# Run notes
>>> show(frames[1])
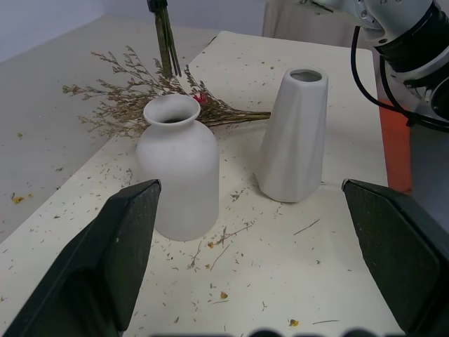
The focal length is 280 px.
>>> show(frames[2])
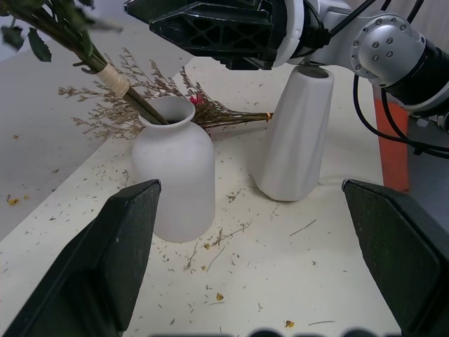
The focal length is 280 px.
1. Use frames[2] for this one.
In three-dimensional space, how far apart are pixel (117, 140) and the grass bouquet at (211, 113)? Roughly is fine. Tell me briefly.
Straight line: 6in.
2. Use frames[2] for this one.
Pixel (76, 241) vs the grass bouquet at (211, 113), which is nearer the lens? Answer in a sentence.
Pixel (76, 241) is closer to the camera.
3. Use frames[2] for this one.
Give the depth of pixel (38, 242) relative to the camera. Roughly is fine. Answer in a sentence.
That's 11in.
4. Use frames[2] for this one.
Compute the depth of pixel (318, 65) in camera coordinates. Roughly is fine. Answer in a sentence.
I'd estimate 10in.
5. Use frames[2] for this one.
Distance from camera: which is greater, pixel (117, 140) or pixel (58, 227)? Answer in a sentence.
I think pixel (117, 140).
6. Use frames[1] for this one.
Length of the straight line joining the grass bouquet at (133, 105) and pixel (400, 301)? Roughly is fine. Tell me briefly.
Straight line: 13in.
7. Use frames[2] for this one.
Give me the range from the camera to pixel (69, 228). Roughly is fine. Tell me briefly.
Depth: 12in.
